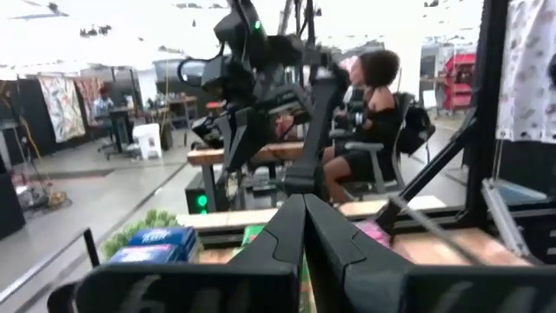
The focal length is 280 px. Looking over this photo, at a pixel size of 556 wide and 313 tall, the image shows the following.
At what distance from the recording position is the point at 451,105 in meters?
4.476

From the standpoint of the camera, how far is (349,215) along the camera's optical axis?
2.272ft

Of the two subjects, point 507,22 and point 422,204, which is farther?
point 422,204

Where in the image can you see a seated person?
[372, 114]

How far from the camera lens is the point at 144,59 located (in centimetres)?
459.4

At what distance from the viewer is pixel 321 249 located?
0.251ft

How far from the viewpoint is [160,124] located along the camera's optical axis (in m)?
5.059

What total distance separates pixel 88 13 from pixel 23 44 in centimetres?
97.9

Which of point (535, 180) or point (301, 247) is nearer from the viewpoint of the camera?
point (301, 247)

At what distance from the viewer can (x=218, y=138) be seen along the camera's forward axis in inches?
16.46

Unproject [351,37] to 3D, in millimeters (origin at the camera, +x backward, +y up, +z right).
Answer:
(-4191, 1809, 1069)

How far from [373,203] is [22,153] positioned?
168.42 inches

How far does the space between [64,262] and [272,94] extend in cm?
254.9

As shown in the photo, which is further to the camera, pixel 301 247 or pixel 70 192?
pixel 70 192

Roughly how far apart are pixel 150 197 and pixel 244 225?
9.769ft

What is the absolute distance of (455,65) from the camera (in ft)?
14.117

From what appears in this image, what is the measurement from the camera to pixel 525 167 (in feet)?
8.119

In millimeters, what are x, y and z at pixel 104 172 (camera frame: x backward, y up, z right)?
(-4396, -217, -2760)
